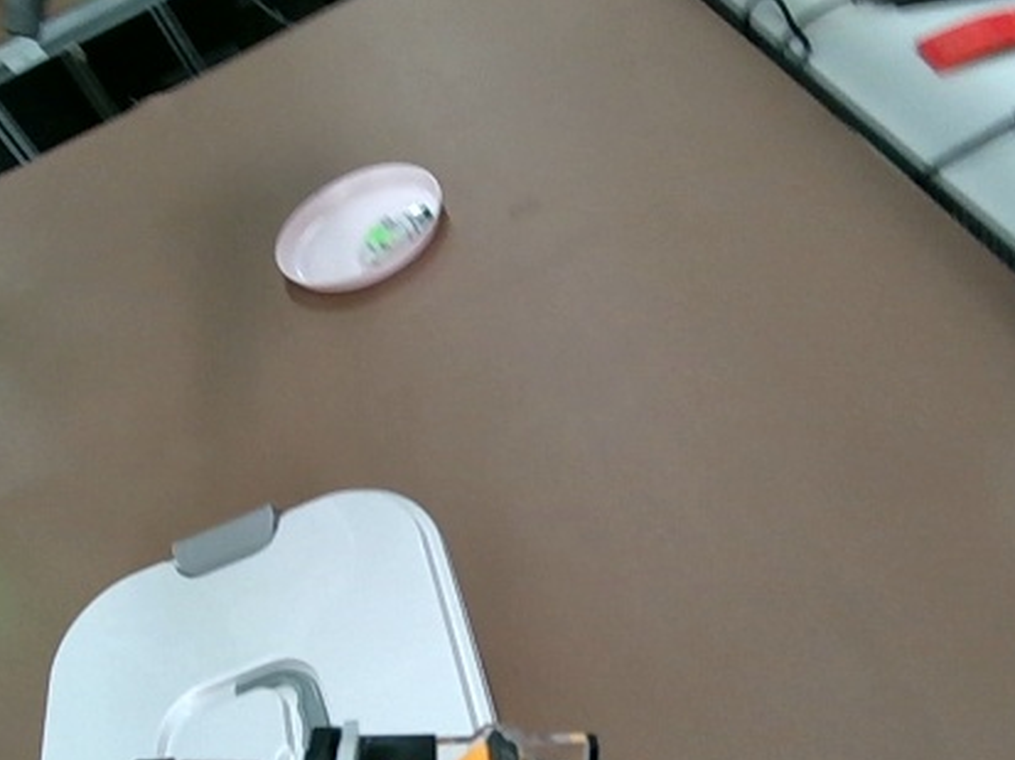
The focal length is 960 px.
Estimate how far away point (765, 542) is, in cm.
60.8
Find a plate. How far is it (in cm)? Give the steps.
Position in the image: (367, 225)
Edge pixels: (280, 269), (440, 189)
Apparent span = sqrt((440 - 280)^2 + (269 - 189)^2) = 179 px
Physical span: about 18.2 cm
Distance from the camera = focal length * physical span / apparent span = 960 * 18.2 / 179 = 97.6 cm
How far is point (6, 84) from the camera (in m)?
2.041
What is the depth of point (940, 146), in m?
0.782
